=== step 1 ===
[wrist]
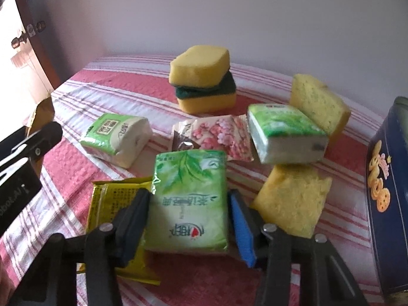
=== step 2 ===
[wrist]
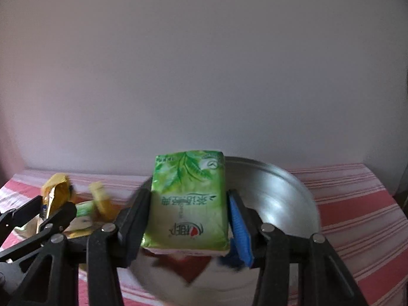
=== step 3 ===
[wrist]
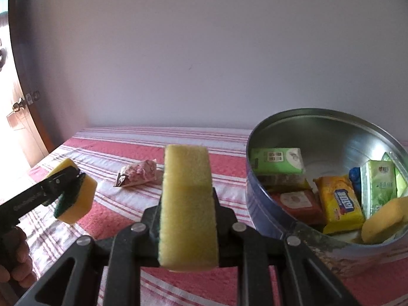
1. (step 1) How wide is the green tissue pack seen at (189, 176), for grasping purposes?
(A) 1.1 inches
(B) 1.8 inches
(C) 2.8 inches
(B)
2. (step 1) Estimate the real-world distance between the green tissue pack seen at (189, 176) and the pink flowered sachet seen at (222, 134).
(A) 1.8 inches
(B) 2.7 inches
(A)
